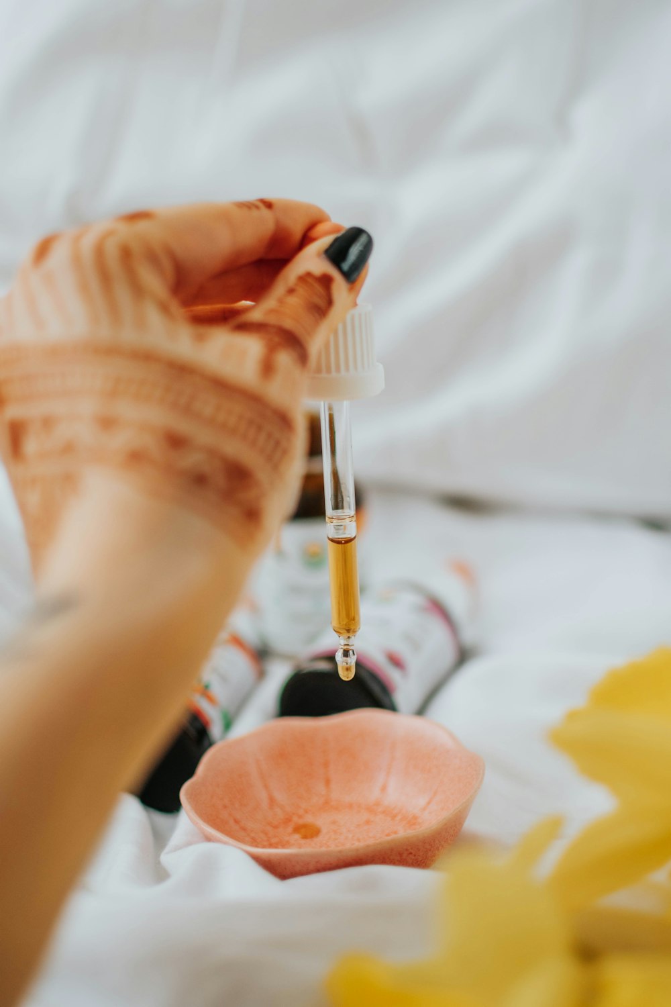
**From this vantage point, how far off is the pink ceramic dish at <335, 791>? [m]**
0.362

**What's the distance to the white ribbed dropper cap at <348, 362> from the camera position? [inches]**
12.1

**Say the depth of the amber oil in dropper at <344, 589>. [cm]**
33.3

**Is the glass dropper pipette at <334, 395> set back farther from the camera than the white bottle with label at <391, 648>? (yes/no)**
No.

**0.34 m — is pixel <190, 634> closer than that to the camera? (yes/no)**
Yes.

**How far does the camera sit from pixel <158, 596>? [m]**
0.241

